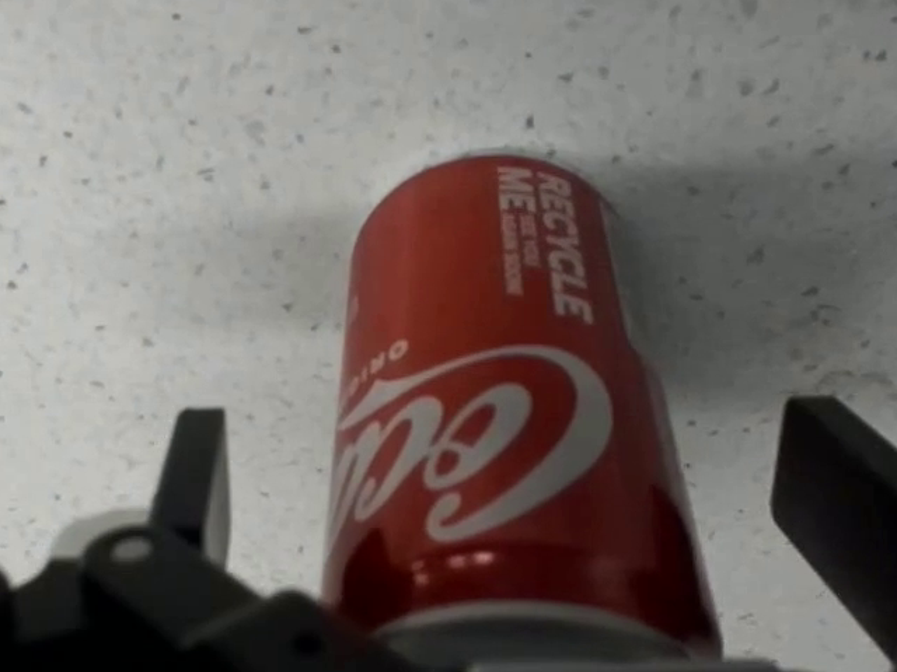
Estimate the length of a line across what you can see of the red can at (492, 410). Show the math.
True span ≈ 5.1 cm
Endpoints: (338, 418), (662, 402)
Apparent span = √((662 − 338)² + (418 − 402)²) = 324 px
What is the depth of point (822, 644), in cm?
30.0
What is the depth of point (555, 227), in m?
0.18
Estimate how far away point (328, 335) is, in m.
0.23
